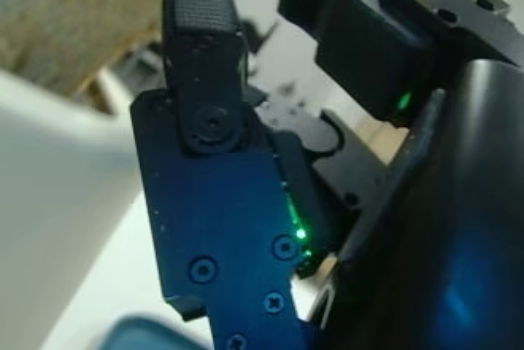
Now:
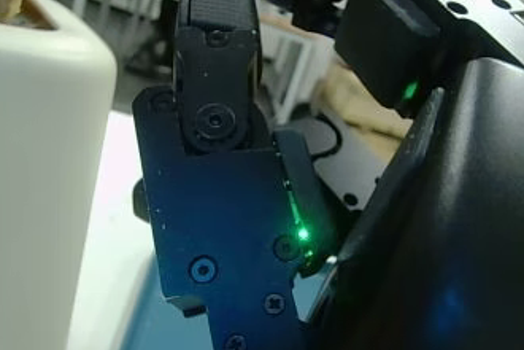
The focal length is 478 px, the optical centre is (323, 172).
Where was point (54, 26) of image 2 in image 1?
[111, 110]
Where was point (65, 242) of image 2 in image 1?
[40, 321]
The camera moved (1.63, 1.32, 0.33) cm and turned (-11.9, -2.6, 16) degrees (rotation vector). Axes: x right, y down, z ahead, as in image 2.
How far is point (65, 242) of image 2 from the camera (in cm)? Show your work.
Match in image 1: (40, 321)
Lens distortion: small
With the camera's turn undone = (40, 321) rotated by (11.9, 2.6, -16) degrees = (117, 279)
Parallax in x = 117 - 65 = 52 px
Pixels from centre = 117 - 323 = -206 px
Depth = (focal length * move right - pixels from centre * move ahead) / parallax = (478 * 1.63 - (-206) * 0.33) / 52 = (779.14 - (-67.98)) / 52 = 847.12 / 52 = 16.3 cm
